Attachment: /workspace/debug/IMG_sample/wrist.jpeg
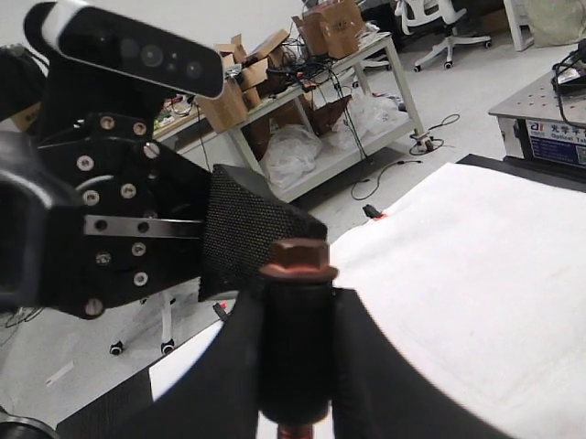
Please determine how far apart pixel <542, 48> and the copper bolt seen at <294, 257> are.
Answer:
~11.7 ft
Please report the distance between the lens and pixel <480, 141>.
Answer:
~7.8 ft
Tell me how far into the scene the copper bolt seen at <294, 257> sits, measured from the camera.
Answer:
~0.4 ft
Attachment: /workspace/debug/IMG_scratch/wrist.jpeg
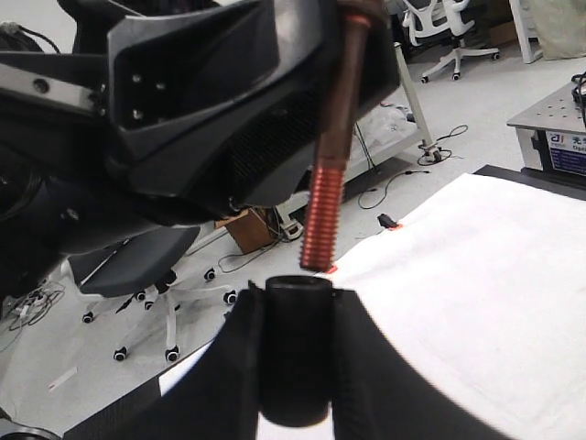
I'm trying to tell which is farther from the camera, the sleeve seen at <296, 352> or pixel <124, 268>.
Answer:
Pixel <124, 268>
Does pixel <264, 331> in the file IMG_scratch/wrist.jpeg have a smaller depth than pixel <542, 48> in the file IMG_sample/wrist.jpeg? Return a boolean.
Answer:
True
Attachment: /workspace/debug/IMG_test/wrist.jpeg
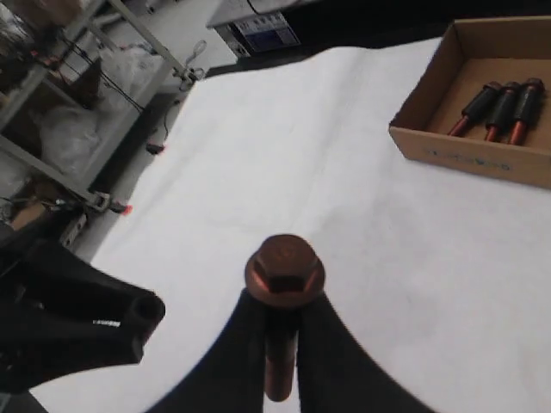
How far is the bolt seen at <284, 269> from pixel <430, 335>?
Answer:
~1.0 ft
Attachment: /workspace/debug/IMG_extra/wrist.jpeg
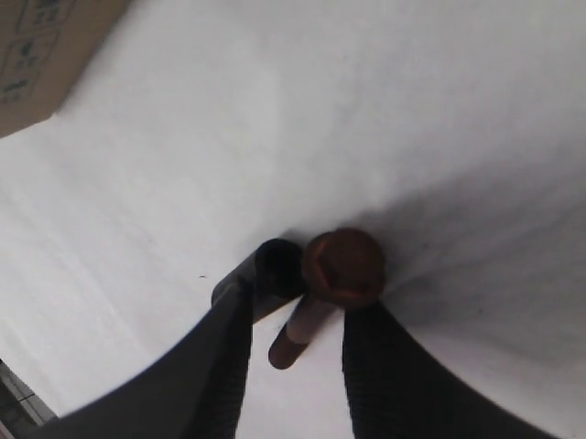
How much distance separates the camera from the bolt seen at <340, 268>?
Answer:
~0.3 ft
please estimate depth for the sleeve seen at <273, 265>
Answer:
~0.4 ft
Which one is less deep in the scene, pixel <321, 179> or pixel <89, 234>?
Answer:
Pixel <321, 179>
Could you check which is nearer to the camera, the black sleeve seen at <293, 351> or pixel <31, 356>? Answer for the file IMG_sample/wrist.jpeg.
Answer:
The black sleeve seen at <293, 351>
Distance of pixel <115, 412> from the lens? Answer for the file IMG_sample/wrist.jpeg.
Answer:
~2.0 ft
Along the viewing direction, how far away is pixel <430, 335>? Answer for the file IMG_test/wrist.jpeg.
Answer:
~1.1 ft
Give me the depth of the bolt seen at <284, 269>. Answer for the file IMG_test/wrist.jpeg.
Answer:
~0.3 ft
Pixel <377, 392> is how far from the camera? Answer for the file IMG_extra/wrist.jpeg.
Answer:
~0.3 ft
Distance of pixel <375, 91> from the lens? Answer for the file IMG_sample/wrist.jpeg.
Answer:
~10.7 ft
